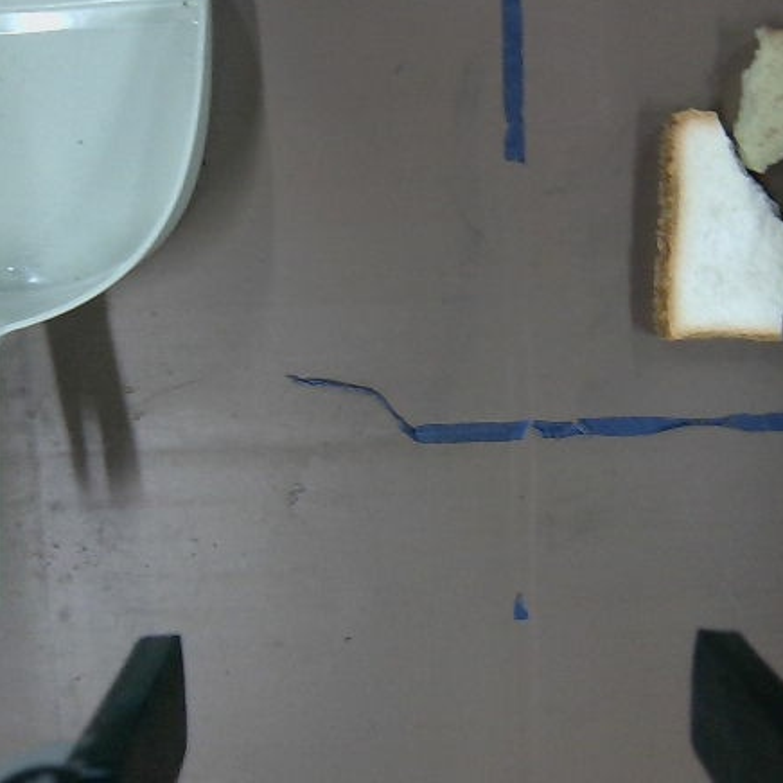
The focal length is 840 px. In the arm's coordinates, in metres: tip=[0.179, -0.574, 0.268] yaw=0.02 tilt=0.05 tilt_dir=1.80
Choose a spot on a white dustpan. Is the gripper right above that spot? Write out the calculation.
White dustpan: at (0, 131)
Where the gripper would land: (404, 433)
Offset right in the image ≈ -0.196 m
Offset up in the image ≈ 0.156 m
Image right, in the arm's axes = (cos(yaw), sin(yaw)) = (cos(0.02), sin(0.02)) = (1.000, 0.020)
Image up, in the arm's axes = (-sin(yaw), cos(yaw)) = (-0.020, 1.000)
Move = offset right × image right + offset up × image up = -0.196 × (1.000, 0.020) + 0.156 × (-0.020, 1.000) = (-0.199, 0.152) m
New position = tip + move = (0.179, -0.574) + (-0.199, 0.152) = (-0.020, -0.422) m
Distance to move = √((-0.199)² + 0.152²) = 0.250 m
Lined up (within 0.02 m)? 0.250 ≥ 0.02, so no
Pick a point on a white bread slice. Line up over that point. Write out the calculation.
White bread slice: at (731, 261)
Where the gripper would land: (404, 433)
Offset right in the image ≈ 0.159 m
Offset up in the image ≈ 0.083 m
Image right, in the arm's axes = (cos(yaw), sin(yaw)) = (cos(0.02), sin(0.02)) = (1.000, 0.020)
Image up, in the arm's axes = (-sin(yaw), cos(yaw)) = (-0.020, 1.000)
Move = offset right × image right + offset up × image up = 0.159 × (1.000, 0.020) + 0.083 × (-0.020, 1.000) = (0.157, 0.086) m
New position = tip + move = (0.179, -0.574) + (0.157, 0.086) = (0.336, -0.488) m
Distance to move = √(0.157² + 0.086²) = 0.179 m
Lined up before moving (within 0.02 m)? 0.179 ≥ 0.02, so no
